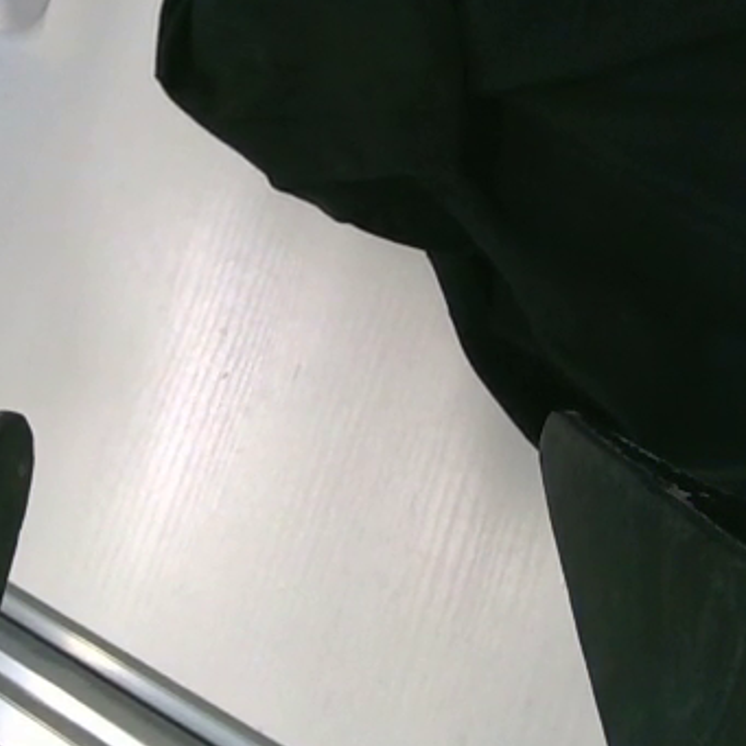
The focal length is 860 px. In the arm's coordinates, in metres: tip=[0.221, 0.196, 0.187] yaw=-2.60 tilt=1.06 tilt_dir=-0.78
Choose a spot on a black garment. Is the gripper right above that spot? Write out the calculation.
Black garment: at (648, 55)
Spot straight below the gripper: (483, 425)
Error right in the picture ≈ 0.062 m
Error up in the picture ≈ 0.113 m
Picture right, in the arm's axes = (cos(yaw), sin(yaw)) = (cos(-2.60), sin(-2.60)) = (-0.857, -0.516)
Picture up, in the arm's axes = (-sin(yaw), cos(yaw)) = (0.516, -0.857)
Move = error right · picture right + error up · picture up = 0.062 · (-0.857, -0.516) + 0.113 · (0.516, -0.857) = (0.005, -0.129) m
New position = tip + move = (0.221, 0.196) + (0.005, -0.129) = (0.226, 0.067) m
Distance to move = √(0.005² + (-0.129)²) = 0.129 m
Lined up (within 0.02 m)? 0.129 ≥ 0.02, so no
